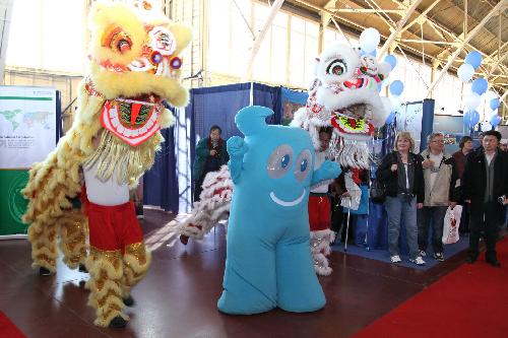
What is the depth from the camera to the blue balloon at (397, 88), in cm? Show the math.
Edges: (397, 79), (397, 96)
Actual span across the view ≈ 32.9 cm
Span in the image = 96 - 79 = 17 px
Focal length ≈ 420 px
Depth = focal length · actual span / span in the image = 420 · 32.9 / 17 = 812.8 cm
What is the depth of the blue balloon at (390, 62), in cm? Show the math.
Edges: (386, 55), (395, 66)
Actual span across the view ≈ 28.5 cm
Span in the image = √((395 - 386)² + (66 - 55)²) = 14 px
Depth = focal length · actual span / span in the image = 420 · 28.5 / 14 = 855.0 cm
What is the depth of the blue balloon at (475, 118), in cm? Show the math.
Edges: (475, 110), (473, 126)
Actual span across the view ≈ 31.9 cm
Span in the image = √((475 - 473)² + (126 - 110)²) = 16 px
Depth = focal length · actual span / span in the image = 420 · 31.9 / 16 = 837.4 cm
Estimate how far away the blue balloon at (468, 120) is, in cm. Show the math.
Edges: (467, 111), (468, 128)
Actual span across the view ≈ 32.7 cm
Span in the image = √((468 - 467)² + (128 - 111)²) = 17 px
Depth = focal length · actual span / span in the image = 420 · 32.7 / 17 = 807.9 cm
